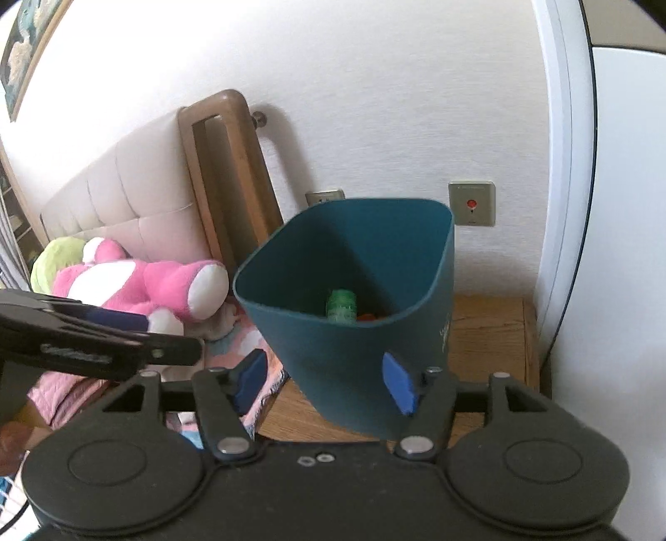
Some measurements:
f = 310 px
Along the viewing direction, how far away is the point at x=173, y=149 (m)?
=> 0.527 m
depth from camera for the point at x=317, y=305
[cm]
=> 47.8 cm
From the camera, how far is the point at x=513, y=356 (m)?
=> 0.452 m
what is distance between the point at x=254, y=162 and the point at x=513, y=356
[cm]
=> 56.7 cm
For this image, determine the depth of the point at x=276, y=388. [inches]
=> 21.5 in
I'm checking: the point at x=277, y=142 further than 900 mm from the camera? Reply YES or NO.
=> NO
